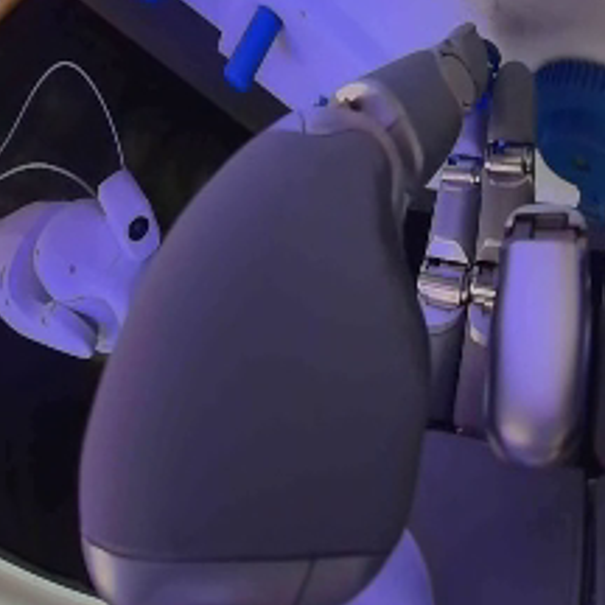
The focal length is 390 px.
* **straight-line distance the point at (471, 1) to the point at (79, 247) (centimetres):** 32
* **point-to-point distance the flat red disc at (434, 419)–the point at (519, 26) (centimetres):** no flat red disc in view
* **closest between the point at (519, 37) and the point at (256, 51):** point at (519, 37)
